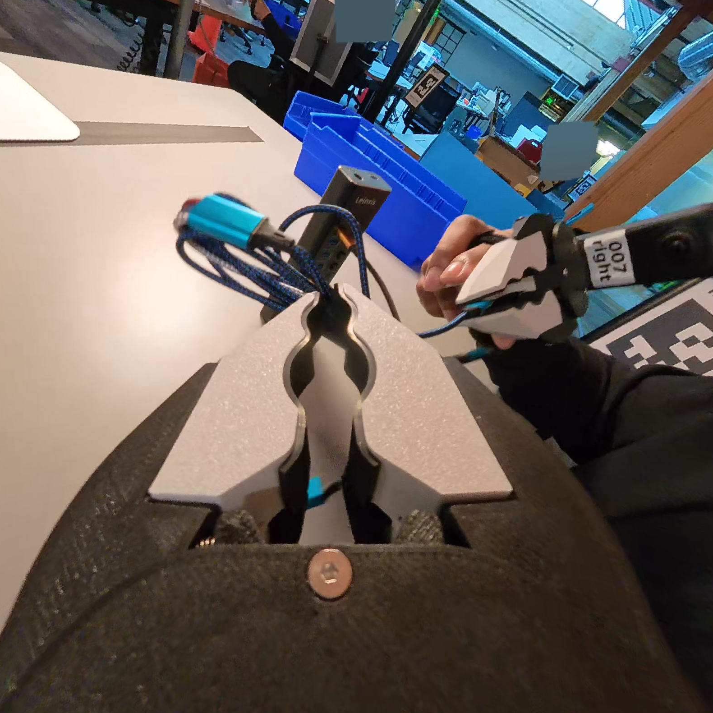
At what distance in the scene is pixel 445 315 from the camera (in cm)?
31.4

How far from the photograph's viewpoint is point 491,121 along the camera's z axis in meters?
4.742

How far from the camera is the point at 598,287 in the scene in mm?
295

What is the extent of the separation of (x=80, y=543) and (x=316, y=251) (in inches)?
10.49

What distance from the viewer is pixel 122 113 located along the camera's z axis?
0.447 m

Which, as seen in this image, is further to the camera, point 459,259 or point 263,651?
point 459,259

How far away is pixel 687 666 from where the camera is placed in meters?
0.261

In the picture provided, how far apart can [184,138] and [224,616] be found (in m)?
0.618

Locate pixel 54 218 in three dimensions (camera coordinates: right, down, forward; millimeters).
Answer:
(-267, -123, 293)

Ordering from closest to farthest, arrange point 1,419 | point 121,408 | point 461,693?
point 461,693
point 1,419
point 121,408

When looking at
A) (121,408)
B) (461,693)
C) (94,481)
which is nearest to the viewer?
(461,693)

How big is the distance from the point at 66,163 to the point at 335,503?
42.3 centimetres

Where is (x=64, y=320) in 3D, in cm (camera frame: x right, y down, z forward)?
(-21.3, -2.7, 24.8)

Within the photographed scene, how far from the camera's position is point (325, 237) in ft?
0.935

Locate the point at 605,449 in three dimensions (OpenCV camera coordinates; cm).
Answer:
(27.5, 10.0, 43.8)

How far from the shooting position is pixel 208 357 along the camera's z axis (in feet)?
0.973

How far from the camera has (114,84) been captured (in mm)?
484

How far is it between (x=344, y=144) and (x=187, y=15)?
388 millimetres

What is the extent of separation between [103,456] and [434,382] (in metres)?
0.220

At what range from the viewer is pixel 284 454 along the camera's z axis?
72 millimetres

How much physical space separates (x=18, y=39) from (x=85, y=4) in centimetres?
149.9

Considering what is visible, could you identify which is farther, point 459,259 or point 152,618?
point 459,259

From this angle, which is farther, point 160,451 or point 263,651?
point 160,451
